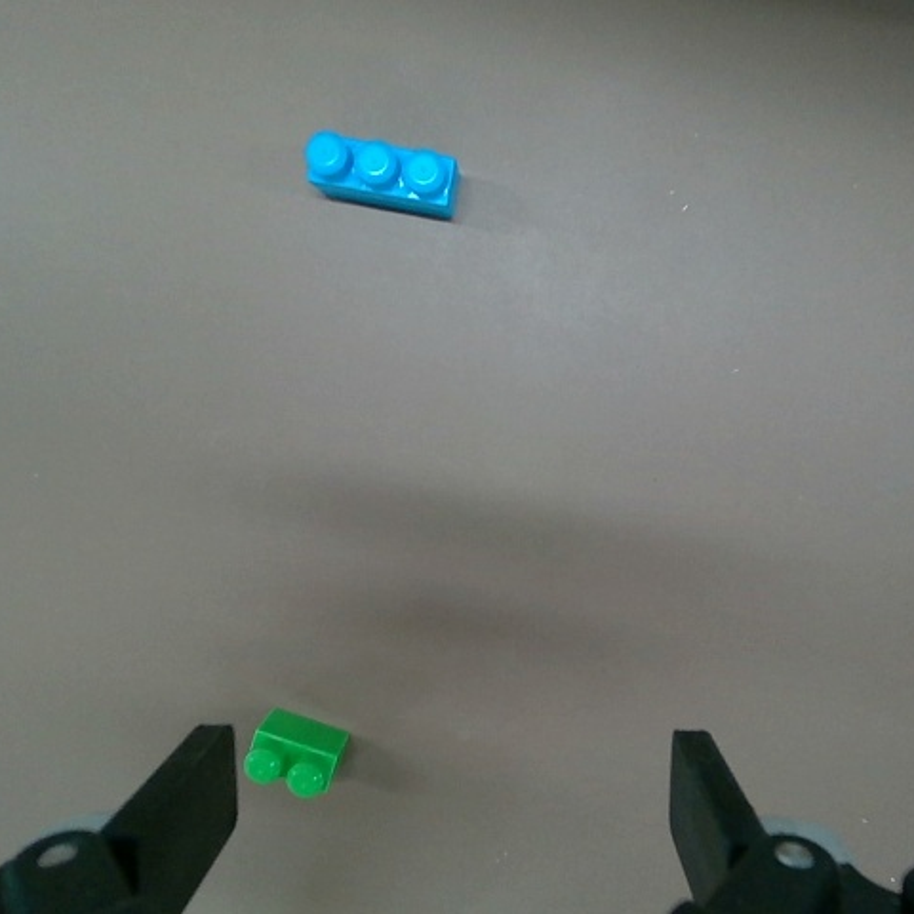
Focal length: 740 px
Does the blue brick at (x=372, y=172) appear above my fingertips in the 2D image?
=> Yes.
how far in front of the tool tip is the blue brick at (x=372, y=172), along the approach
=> I'd say 31.8 cm.
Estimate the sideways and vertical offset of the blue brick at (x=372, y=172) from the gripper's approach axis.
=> In the gripper's frame, pointing the fingers straight at the blue brick at (x=372, y=172) calls for a shift of 7.2 cm left and 21.9 cm up.
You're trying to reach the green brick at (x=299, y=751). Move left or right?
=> I'm going with left.
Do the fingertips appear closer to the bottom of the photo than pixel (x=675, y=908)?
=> No.
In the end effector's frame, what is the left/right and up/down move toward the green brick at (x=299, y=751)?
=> The alignment correction needed for the green brick at (x=299, y=751) in the end effector's frame is 13.6 cm left and 17.4 cm down.
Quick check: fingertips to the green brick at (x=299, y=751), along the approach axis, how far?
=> It's 34.8 cm.
